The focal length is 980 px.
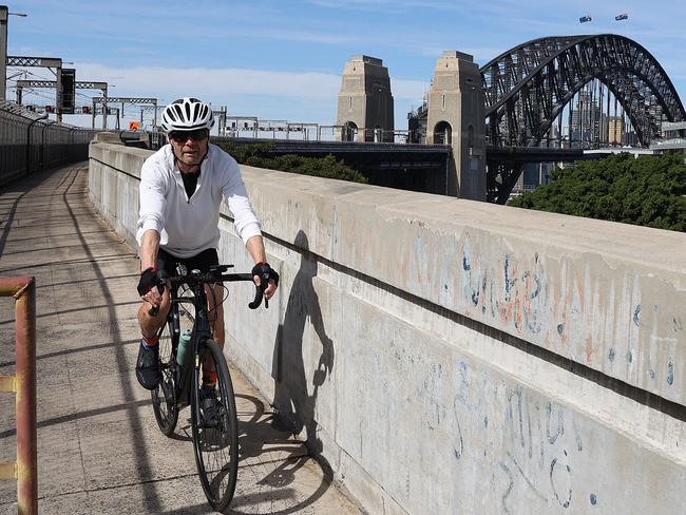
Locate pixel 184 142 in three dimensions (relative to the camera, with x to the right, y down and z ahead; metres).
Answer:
(-0.75, -0.54, 4.65)

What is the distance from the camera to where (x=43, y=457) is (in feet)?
16.4

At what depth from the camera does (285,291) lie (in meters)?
5.62

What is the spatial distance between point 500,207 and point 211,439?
164 centimetres

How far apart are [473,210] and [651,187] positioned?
54098 mm

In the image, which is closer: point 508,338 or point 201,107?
point 508,338

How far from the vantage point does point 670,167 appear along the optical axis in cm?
5778

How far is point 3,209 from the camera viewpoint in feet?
74.0

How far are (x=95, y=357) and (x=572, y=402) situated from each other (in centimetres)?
508

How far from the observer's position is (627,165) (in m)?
59.1

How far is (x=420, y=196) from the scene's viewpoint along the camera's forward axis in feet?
14.5

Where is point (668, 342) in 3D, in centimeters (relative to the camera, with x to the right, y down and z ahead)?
(76, 20, 229)

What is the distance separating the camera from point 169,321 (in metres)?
4.95

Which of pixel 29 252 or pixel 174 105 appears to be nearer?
pixel 174 105

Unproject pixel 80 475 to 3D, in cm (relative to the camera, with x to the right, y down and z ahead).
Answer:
(-127, 105, 475)

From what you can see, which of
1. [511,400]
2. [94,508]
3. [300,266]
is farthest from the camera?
[300,266]

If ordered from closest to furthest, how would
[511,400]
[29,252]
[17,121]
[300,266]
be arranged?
[511,400] < [300,266] < [29,252] < [17,121]

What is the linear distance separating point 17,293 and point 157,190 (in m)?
1.51

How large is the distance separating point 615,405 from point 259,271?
212 centimetres

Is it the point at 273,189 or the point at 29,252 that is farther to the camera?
the point at 29,252

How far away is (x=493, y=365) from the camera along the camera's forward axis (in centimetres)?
319

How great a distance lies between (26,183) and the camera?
122 feet

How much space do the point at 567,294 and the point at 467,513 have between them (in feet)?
3.34
